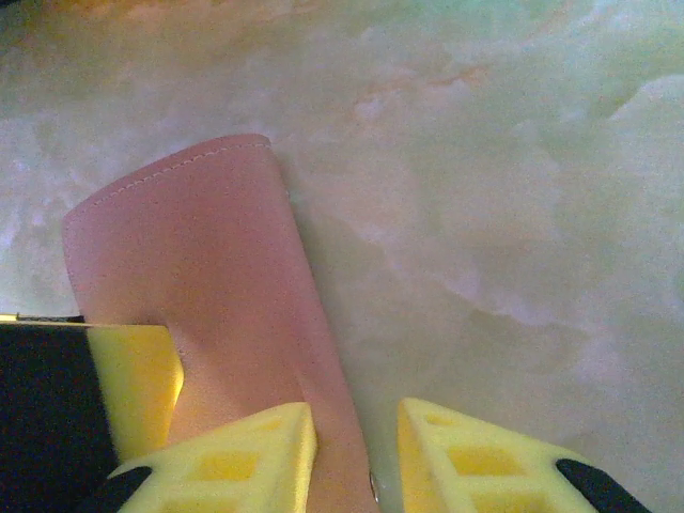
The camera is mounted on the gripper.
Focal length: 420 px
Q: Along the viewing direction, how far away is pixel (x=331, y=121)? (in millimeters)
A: That's 111 millimeters.
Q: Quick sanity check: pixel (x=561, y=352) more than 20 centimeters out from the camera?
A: No
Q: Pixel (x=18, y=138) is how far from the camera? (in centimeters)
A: It's 15.6 centimeters away.
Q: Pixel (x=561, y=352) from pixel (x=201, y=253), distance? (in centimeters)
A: approx 8.5 centimeters
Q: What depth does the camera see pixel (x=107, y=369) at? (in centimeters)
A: It's 7.1 centimeters away.
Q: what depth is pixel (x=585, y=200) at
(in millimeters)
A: Around 88 millimeters.
